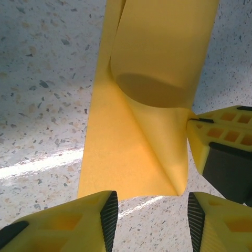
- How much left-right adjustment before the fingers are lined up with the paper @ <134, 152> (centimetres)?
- Left: 1.5 cm.
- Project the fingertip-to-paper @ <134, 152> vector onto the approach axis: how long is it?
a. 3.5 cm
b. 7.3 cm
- b. 7.3 cm
